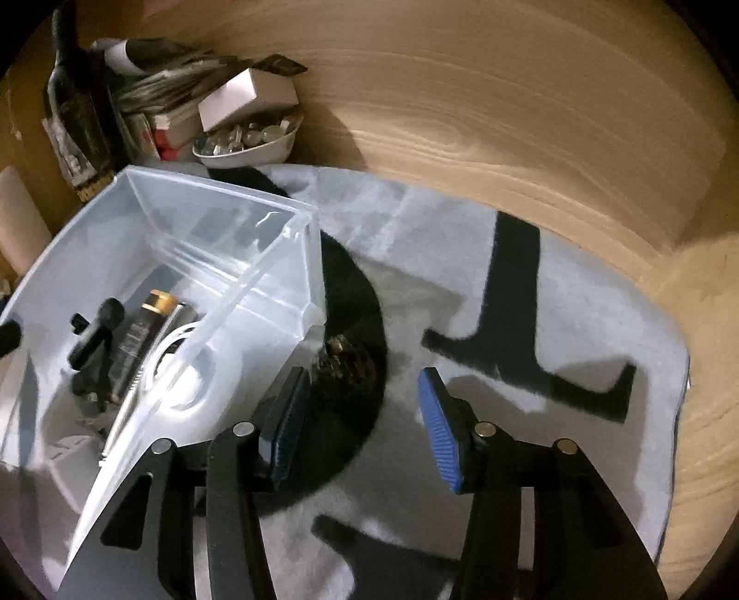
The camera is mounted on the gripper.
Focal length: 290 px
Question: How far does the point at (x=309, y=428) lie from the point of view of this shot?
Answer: The point at (x=309, y=428) sits about 126 millimetres away.

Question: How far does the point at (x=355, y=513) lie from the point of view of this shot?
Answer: The point at (x=355, y=513) sits about 103 millimetres away.

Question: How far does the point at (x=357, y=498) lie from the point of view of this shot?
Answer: The point at (x=357, y=498) sits about 108 millimetres away.

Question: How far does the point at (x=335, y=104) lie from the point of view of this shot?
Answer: The point at (x=335, y=104) sits about 230 millimetres away.

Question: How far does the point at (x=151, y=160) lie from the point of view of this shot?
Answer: The point at (x=151, y=160) sits about 211 millimetres away.

